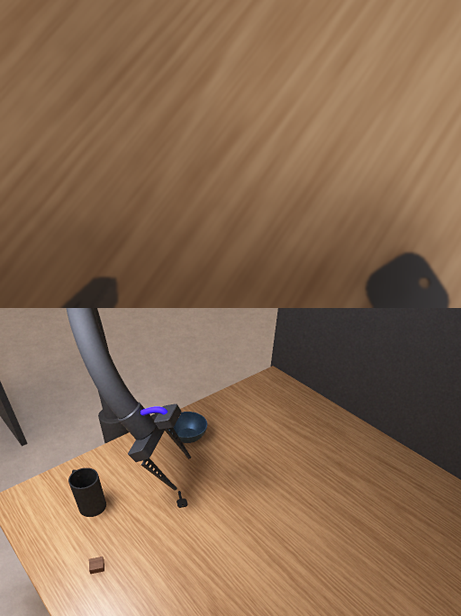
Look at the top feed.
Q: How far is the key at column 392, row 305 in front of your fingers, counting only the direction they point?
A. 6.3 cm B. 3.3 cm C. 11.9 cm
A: A.
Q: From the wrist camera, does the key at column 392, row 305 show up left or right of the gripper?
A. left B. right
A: B.
